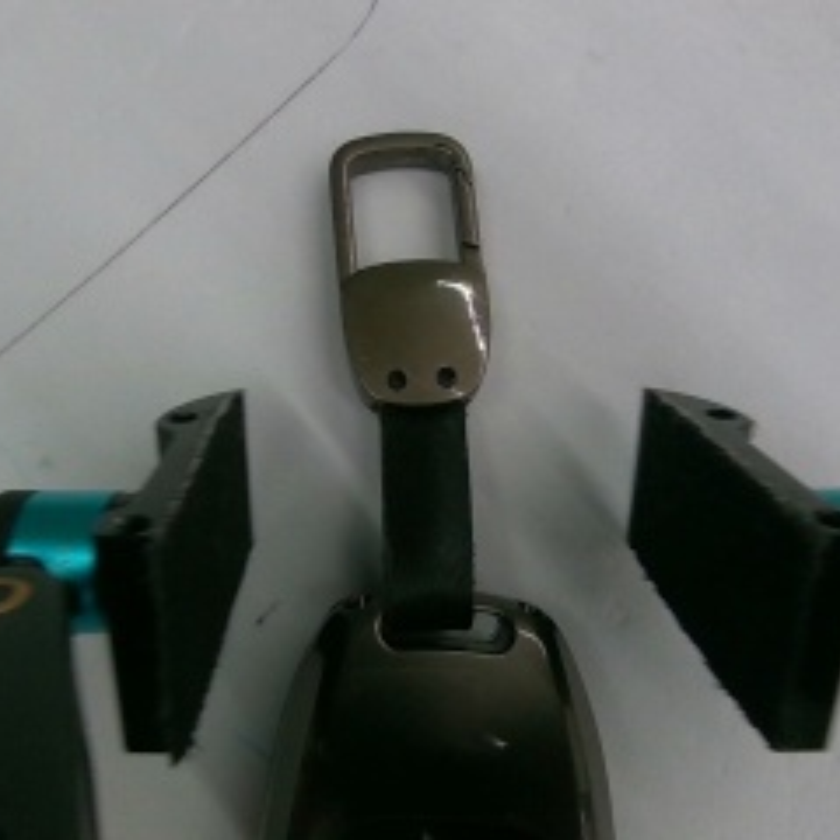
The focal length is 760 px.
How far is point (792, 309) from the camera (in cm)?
11.2
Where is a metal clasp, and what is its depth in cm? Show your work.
Position in the image: (411, 299)
Opposite edges: (342, 276), (481, 262)
Size in the image = sqrt((481 - 342)^2 + (276 - 262)^2) = 140 px
Actual size: about 1.9 cm
Depth = focal length * actual size / size in the image = 760 * 1.9 / 140 = 10.3 cm
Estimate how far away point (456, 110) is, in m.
0.118
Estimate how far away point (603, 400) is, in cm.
10.9
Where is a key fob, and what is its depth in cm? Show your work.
Position in the image: (439, 743)
Opposite edges: (285, 717), (589, 717)
Size in the image = 589 - 285 = 304 px
Actual size: about 3.5 cm
Depth = focal length * actual size / size in the image = 760 * 3.5 / 304 = 8.8 cm
